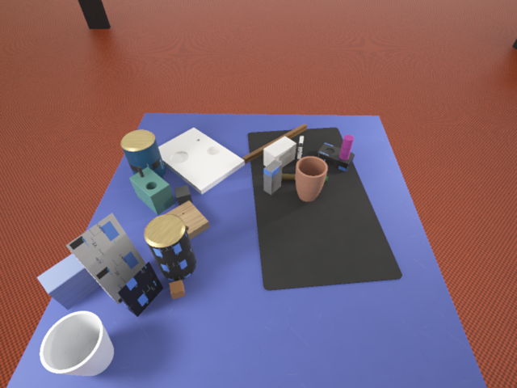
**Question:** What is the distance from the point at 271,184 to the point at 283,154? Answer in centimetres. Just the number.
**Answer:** 10.8

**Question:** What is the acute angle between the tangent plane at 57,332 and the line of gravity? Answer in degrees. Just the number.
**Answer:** 8

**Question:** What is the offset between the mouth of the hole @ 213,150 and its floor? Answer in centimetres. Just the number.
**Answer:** 1.1

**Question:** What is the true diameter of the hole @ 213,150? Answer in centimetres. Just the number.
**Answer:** 3.6

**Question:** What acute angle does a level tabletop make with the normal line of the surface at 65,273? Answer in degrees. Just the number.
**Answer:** 90

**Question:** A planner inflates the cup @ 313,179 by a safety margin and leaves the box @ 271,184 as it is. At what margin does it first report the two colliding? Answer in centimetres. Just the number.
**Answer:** 3.3

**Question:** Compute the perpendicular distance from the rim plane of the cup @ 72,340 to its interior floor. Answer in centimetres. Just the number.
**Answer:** 7.4

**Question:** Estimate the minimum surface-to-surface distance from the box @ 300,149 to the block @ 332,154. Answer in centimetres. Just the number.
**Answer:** 3.8

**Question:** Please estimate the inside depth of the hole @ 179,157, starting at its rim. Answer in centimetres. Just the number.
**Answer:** 0.6

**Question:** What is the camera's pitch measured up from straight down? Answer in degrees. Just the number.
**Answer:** 42

